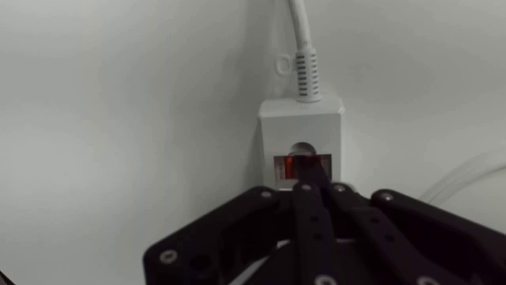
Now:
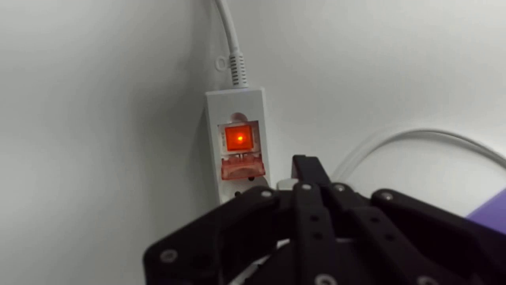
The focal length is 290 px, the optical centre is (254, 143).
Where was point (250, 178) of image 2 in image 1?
hidden
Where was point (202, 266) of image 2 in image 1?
on the gripper
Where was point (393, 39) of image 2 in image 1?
out of view
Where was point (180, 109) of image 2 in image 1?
[232, 122]
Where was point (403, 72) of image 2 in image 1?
out of view
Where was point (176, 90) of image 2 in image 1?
[226, 98]
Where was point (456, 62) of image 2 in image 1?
out of view
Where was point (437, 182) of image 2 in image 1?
out of view
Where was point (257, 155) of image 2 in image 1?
hidden
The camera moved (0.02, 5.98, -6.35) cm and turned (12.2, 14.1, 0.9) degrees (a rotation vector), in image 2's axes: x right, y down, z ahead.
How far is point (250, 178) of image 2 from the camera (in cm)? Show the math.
Match in image 1: hidden, so can't triangulate
Depth ≈ 23.4 cm
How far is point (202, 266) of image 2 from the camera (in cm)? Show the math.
Match in image 1: it moves with the camera, so can't triangulate
Depth ≈ 8.8 cm
